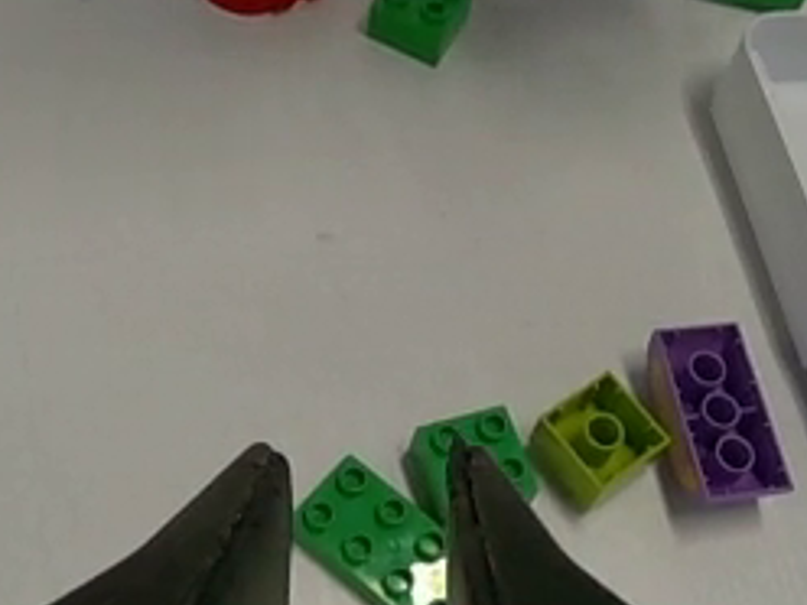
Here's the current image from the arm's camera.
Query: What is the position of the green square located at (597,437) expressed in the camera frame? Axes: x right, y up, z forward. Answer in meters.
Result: (0.060, -0.035, 0.433)
